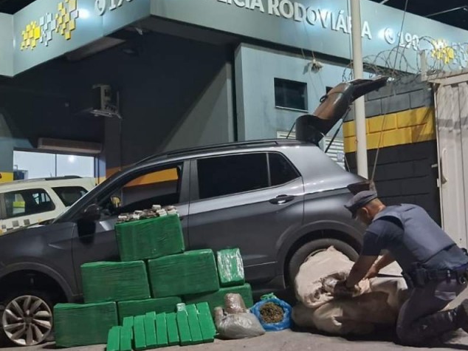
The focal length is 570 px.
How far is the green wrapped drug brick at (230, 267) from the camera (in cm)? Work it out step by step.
Edges: (228, 248), (232, 285)
Physical span: about 36.6 cm
Span in pixels = sqrt((232 - 228)^2 + (285 - 248)^2) = 37 px
Depth = focal length * physical span / span in pixels = 570 * 36.6 / 37 = 563.8 cm
